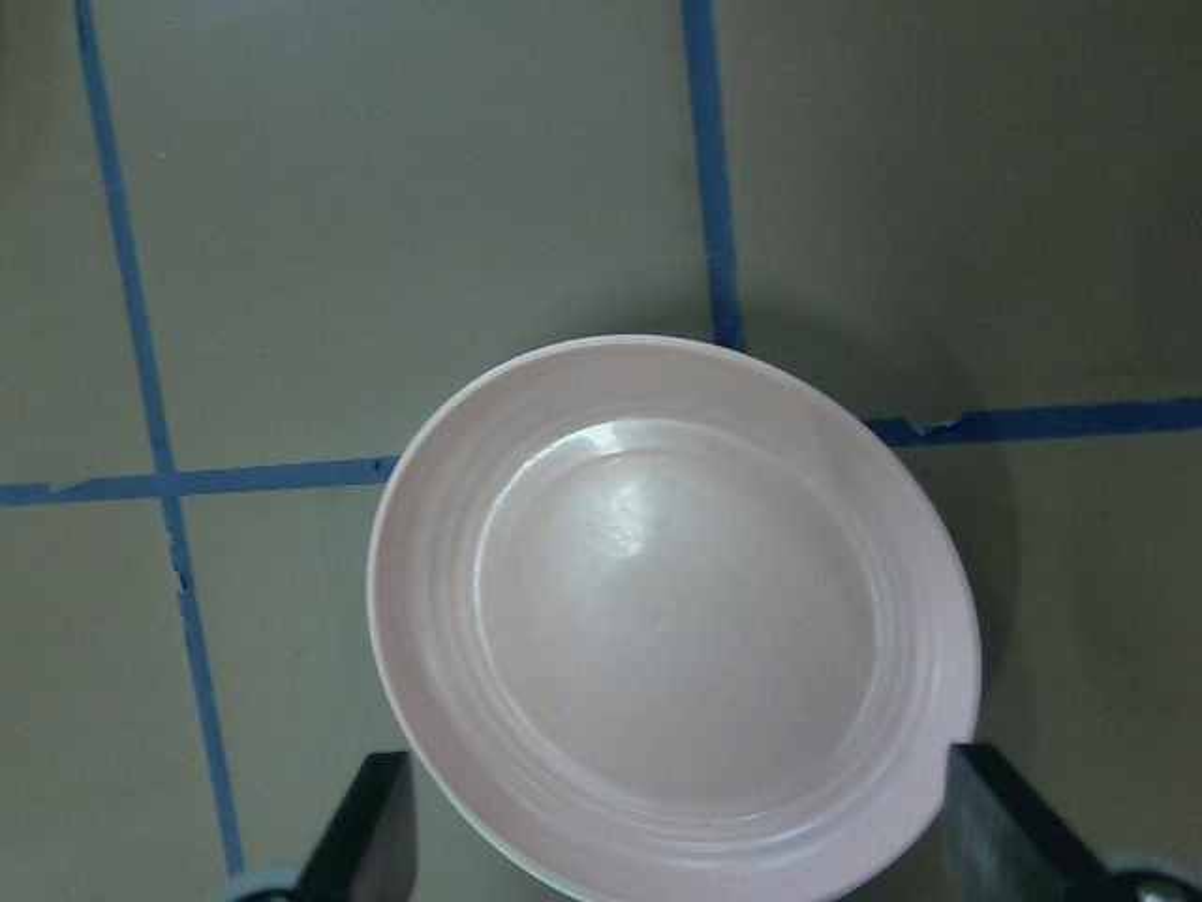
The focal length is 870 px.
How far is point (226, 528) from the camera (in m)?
0.366
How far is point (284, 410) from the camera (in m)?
0.349
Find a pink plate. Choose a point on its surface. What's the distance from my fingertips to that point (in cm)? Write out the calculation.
Where the fingertips would meet: at (673, 767), depth ≈ 16.0 cm
Pink plate: at (669, 602), depth ≈ 30.9 cm
Forward = object depth − fingertip depth = 30.9 − 16.0 = 14.9 cm
Right of the fingertips ≈ 1.0 cm
Down from the fingertips ≈ -0.5 cm
Total distance = √(forward² + right² + down²) = √(14.9² + 1.0² + (-0.5)²) = 14.9 cm
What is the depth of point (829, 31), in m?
0.271
